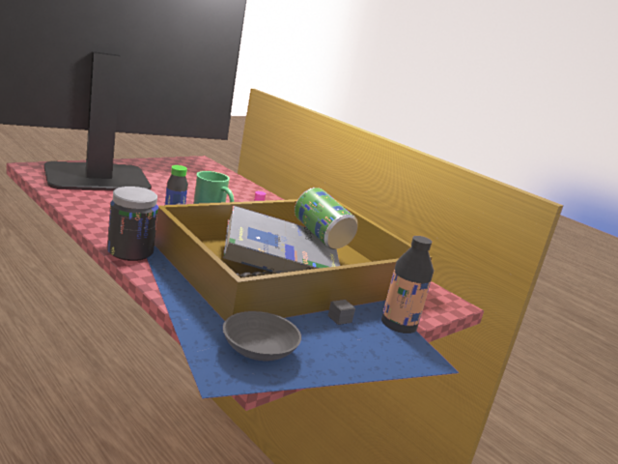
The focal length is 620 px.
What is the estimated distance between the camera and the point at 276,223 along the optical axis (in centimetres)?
114.0

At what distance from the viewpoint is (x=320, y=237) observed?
3.663ft

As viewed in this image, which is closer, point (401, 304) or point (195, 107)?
point (401, 304)

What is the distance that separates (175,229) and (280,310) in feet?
0.783

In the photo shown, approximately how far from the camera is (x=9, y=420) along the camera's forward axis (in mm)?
1822

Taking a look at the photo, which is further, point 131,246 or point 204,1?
point 204,1

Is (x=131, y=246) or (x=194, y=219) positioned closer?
(x=131, y=246)

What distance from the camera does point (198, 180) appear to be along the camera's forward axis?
4.125 feet

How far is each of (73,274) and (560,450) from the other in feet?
6.869

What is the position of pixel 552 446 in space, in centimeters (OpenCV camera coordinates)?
(87.2, 76.6, 222.8)

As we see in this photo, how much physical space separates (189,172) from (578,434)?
5.803ft

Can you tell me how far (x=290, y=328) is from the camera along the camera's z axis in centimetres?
88.2

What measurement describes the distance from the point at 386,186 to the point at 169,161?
0.582 metres

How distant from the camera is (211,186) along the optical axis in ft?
4.097

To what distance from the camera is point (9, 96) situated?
1241mm

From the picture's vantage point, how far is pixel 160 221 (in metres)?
1.082

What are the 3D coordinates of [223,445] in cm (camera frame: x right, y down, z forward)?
(-26.5, 66.1, 190.3)
